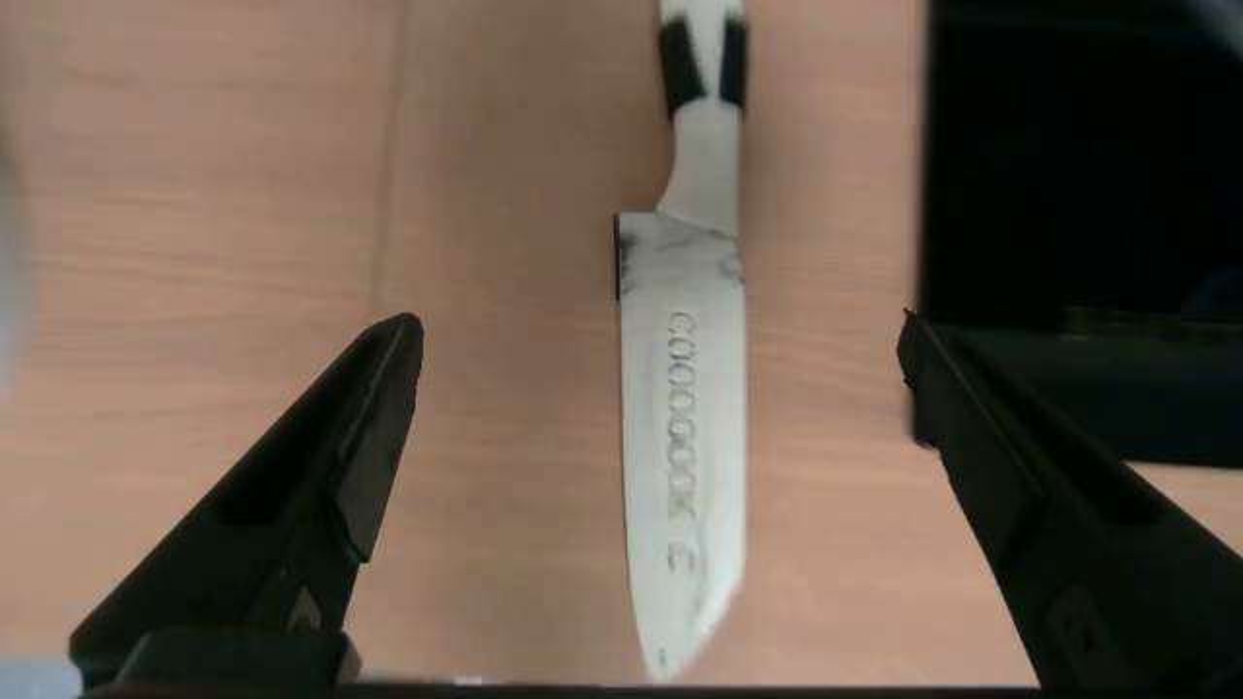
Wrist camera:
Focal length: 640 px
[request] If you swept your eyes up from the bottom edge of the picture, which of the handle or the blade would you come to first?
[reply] the blade
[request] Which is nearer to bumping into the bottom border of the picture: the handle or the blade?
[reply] the blade
